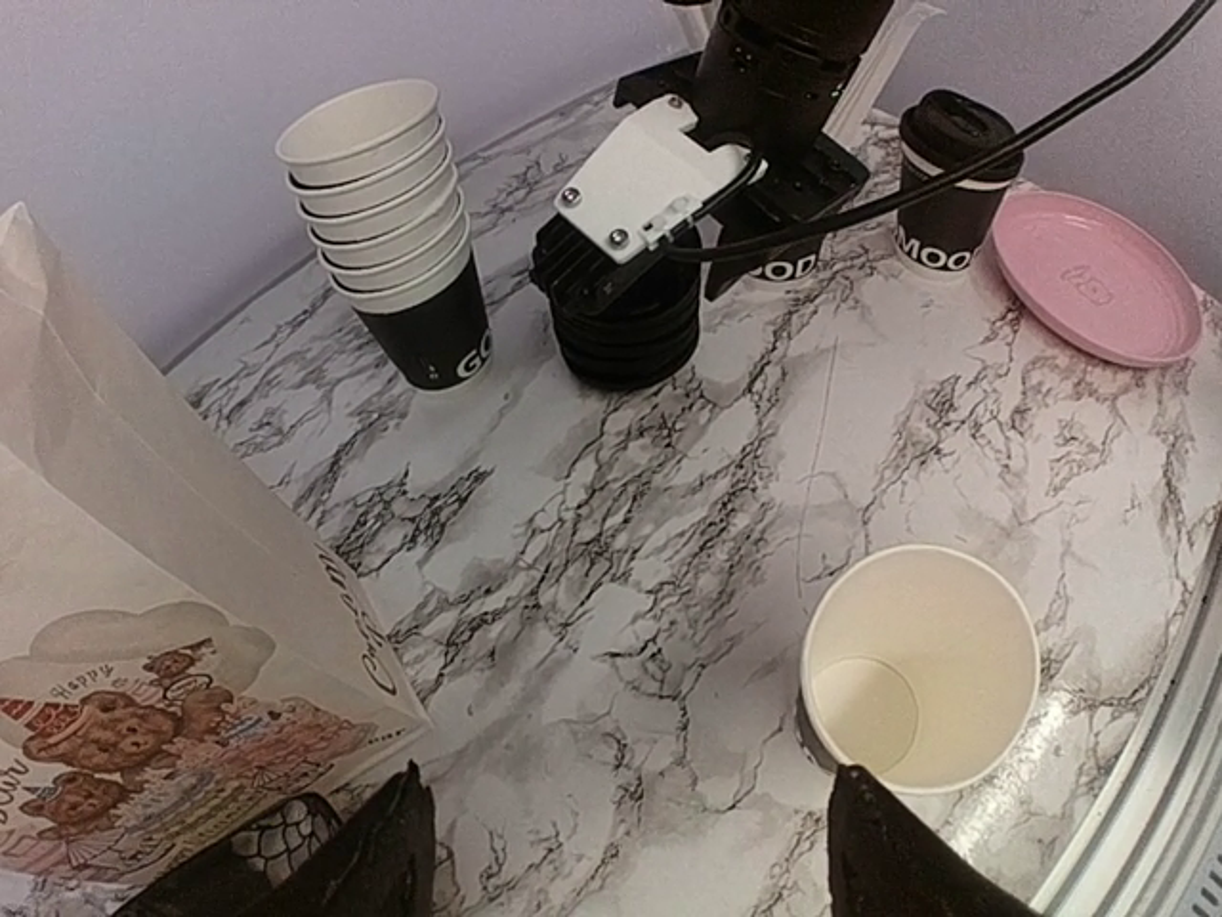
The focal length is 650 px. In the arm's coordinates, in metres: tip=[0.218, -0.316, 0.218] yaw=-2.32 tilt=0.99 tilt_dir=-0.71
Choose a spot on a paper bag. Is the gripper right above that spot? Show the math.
Paper bag: at (201, 669)
Going straight down, the gripper lands at: (664, 825)
Offset right in the picture ≈ -0.144 m
Offset up in the picture ≈ 0.035 m
Picture right, in the arm's axes = (cos(yaw), sin(yaw)) = (cos(-2.32), sin(-2.32)) = (-0.681, -0.732)
Picture up, in the arm's axes = (-sin(yaw), cos(yaw)) = (0.732, -0.681)
Move = offset right * picture right + offset up * picture up = -0.144 * (-0.681, -0.732) + 0.035 * (0.732, -0.681) = (0.124, 0.082) m
New position = tip + move = (0.218, -0.316) + (0.124, 0.082) = (0.342, -0.234) m
Length of the move = sqrt(0.124^2 + 0.082^2) = 0.149 m
Lined up (within 0.02 m)? 0.149 >= 0.02, so no
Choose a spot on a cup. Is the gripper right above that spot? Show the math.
Cup: at (923, 648)
Going straight down, the gripper lands at: (664, 825)
Offset right in the picture ≈ 0.119 m
Offset up in the picture ≈ 0.066 m
Picture right, in the arm's axes = (cos(yaw), sin(yaw)) = (cos(-2.32), sin(-2.32)) = (-0.681, -0.732)
Picture up, in the arm's axes = (-sin(yaw), cos(yaw)) = (0.732, -0.681)
Move = offset right * picture right + offset up * picture up = 0.119 * (-0.681, -0.732) + 0.066 * (0.732, -0.681) = (-0.033, -0.132) m
New position = tip + move = (0.218, -0.316) + (-0.033, -0.132) = (0.185, -0.448) m
Length of the move = sqrt((-0.033)^2 + (-0.132)^2) = 0.136 m
Lined up (within 0.02 m)? 0.136 >= 0.02, so no
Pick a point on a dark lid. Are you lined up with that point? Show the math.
Dark lid: at (948, 128)
Going straight down, the gripper lands at: (664, 825)
Offset right in the picture ≈ 0.206 m
Offset up in the picture ≈ 0.363 m
Picture right, in the arm's axes = (cos(yaw), sin(yaw)) = (cos(-2.32), sin(-2.32)) = (-0.681, -0.732)
Picture up, in the arm's axes = (-sin(yaw), cos(yaw)) = (0.732, -0.681)
Move = offset right * picture right + offset up * picture up = 0.206 * (-0.681, -0.732) + 0.363 * (0.732, -0.681) = (0.125, -0.398) m
New position = tip + move = (0.218, -0.316) + (0.125, -0.398) = (0.343, -0.714) m
Length of the move = sqrt(0.125^2 + (-0.398)^2) = 0.417 m
Lined up (within 0.02 m)? 0.417 >= 0.02, so no
